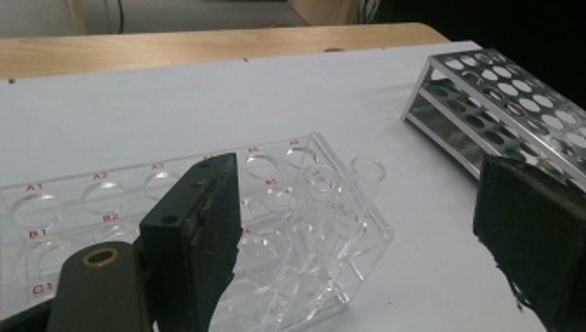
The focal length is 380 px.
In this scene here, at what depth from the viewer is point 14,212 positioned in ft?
0.496

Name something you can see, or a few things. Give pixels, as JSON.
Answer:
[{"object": "clear well plate", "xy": [82, 218]}]

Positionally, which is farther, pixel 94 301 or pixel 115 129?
pixel 115 129

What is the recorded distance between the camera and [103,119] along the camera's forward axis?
0.301 metres

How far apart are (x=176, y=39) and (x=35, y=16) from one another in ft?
5.341

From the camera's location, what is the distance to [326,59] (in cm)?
44.1

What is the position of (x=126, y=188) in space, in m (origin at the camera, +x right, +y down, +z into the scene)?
(-0.073, 0.010, 0.170)

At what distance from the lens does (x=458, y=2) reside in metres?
1.192

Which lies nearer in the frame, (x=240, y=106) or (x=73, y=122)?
(x=73, y=122)

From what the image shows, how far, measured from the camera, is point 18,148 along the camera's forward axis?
264 mm

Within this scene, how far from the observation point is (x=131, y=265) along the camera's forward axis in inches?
2.69

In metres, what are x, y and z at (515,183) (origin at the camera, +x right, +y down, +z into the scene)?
(0.051, 0.004, 0.083)

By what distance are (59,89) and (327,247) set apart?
0.267m

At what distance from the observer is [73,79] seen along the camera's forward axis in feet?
1.073

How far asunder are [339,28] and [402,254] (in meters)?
0.408

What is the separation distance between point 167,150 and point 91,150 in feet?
0.166

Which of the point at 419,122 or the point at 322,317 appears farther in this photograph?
the point at 419,122

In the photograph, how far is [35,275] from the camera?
0.136 m
